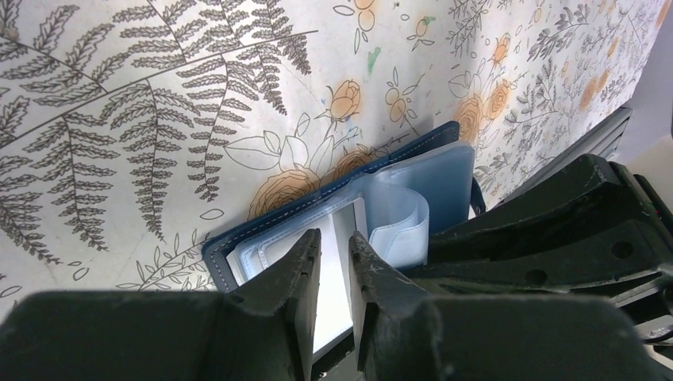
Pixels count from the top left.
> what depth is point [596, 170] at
roughly 0.15 metres
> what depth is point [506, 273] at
roughly 0.16 metres
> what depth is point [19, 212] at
roughly 0.10 metres
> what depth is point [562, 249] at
roughly 0.15 metres
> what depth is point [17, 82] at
roughly 0.08 metres
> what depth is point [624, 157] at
roughly 0.62 metres
